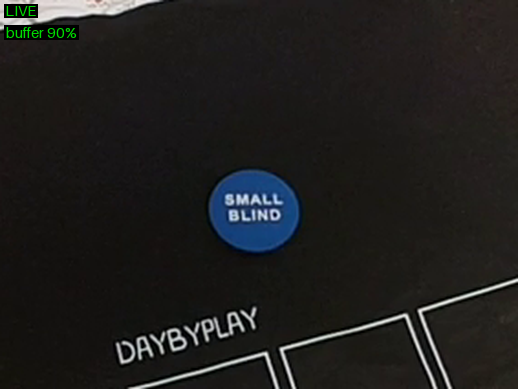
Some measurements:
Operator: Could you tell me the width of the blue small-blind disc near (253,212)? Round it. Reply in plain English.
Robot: From the image, the width of the blue small-blind disc near (253,212) is estimated at 5 cm.
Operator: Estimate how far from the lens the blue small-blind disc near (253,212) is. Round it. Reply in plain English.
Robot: Looking through the camera, the blue small-blind disc near (253,212) is about 34 cm away.
